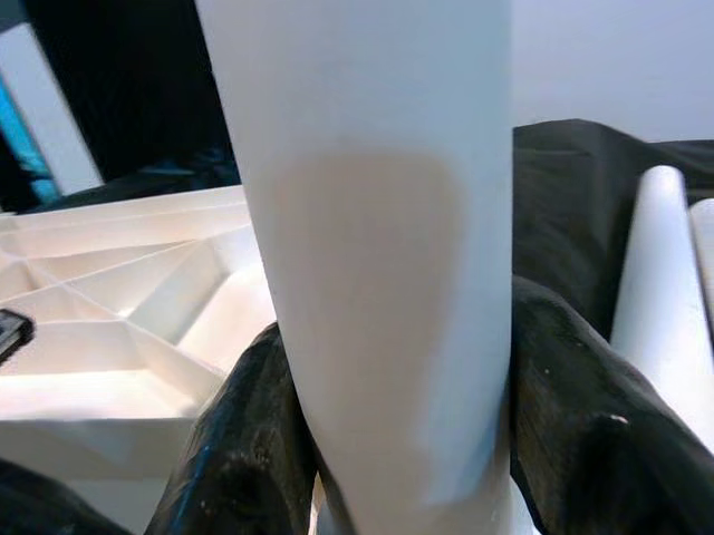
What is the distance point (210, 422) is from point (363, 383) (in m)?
0.021

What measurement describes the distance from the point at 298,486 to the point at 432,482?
0.062 ft

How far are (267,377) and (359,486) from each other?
22 mm

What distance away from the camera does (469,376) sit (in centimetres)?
6.1

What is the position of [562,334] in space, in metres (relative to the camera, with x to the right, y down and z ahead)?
(0.029, 0.011, 0.064)

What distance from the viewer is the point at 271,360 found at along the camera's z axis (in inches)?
2.60

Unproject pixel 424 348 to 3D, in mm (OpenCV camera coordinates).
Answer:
(9, 11, 58)

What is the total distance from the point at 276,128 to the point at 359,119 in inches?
0.40

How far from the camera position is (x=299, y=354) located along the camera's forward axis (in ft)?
0.201

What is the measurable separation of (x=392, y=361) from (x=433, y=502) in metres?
0.023

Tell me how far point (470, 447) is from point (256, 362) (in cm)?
3.3

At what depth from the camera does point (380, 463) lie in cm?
6.6

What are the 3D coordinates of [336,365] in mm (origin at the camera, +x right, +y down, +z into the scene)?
(-3, 14, 60)

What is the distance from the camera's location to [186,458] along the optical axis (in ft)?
0.187

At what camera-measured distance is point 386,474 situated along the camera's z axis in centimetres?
6.6

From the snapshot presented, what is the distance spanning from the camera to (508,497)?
0.239ft

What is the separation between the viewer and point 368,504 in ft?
0.221

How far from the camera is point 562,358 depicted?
2.41 inches
